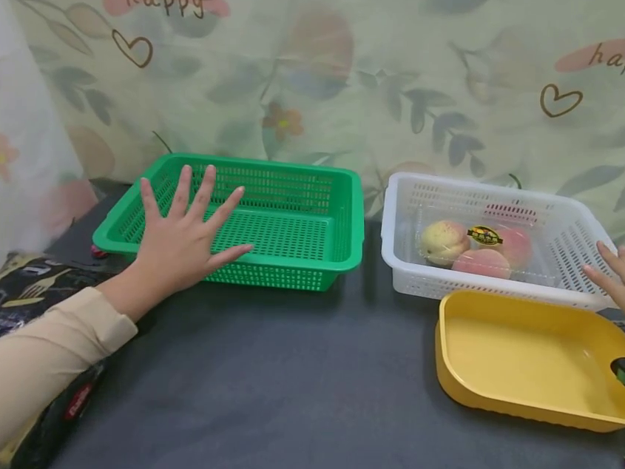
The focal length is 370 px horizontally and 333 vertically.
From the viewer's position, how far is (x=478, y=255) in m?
0.54

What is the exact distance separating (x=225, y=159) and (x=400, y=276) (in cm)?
37.4

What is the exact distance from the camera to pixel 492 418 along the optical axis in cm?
43.0

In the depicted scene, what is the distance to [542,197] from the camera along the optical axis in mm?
638

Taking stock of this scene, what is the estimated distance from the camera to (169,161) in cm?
62.8

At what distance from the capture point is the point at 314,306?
54.9 cm

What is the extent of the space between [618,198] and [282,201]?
591 mm

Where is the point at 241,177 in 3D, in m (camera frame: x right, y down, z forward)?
(-0.130, -0.116, 0.680)

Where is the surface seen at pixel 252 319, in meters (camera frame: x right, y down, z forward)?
(-0.085, 0.132, 0.525)

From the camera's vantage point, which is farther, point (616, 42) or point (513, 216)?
point (513, 216)

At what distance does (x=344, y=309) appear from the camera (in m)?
0.55

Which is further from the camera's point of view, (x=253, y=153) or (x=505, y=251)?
(x=253, y=153)

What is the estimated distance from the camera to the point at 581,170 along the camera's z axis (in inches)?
23.56

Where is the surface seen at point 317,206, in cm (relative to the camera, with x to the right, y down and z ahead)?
(1.0, -6.0, 69.5)

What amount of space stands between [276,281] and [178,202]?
0.558 ft

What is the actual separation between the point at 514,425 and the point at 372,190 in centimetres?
45.1

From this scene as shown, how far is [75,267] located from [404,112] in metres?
0.54

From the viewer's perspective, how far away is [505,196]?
0.65 m

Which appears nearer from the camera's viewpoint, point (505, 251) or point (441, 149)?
point (505, 251)

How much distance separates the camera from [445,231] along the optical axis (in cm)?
57.5

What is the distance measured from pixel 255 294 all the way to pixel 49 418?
0.890ft
